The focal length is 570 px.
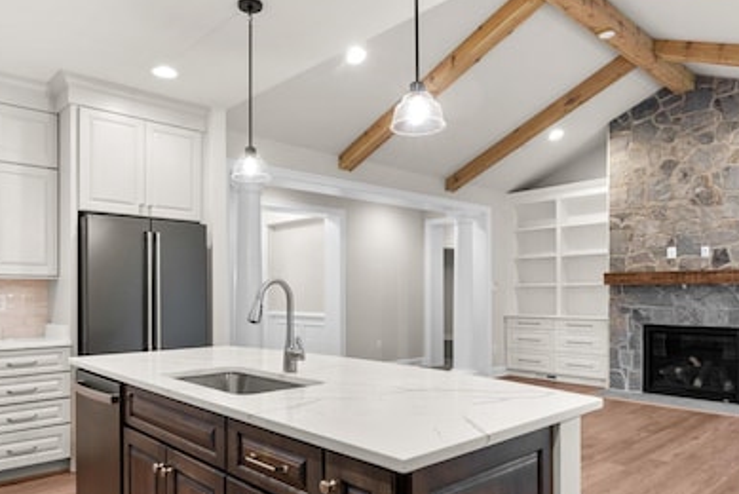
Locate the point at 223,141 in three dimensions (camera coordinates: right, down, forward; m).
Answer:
(-1.16, -0.82, 4.51)

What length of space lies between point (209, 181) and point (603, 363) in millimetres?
5373

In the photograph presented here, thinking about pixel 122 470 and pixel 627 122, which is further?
pixel 627 122

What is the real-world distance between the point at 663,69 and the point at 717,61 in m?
0.52

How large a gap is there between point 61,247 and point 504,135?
16.5 ft

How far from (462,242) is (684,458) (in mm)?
4305

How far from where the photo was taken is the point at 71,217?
3702mm

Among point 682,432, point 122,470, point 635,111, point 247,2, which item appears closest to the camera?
point 122,470

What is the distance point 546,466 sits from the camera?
1.58 meters

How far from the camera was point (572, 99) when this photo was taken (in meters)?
6.46

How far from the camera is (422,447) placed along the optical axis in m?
1.21

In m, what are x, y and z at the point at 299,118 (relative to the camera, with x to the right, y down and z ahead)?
(-0.67, -1.18, 5.43)

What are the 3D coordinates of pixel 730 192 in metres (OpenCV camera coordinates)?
(3.71, -0.53, 6.21)

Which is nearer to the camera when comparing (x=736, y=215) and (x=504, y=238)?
(x=736, y=215)

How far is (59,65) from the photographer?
143 inches

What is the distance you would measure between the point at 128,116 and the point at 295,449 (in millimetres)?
3354

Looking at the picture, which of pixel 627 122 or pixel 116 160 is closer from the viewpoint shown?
pixel 116 160

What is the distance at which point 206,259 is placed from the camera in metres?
4.28

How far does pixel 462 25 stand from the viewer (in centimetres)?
481

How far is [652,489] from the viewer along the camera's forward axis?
3483 mm

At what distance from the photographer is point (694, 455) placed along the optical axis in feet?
14.0

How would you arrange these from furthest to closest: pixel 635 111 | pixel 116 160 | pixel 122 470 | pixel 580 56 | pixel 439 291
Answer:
1. pixel 439 291
2. pixel 635 111
3. pixel 580 56
4. pixel 116 160
5. pixel 122 470

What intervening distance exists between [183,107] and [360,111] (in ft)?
5.97
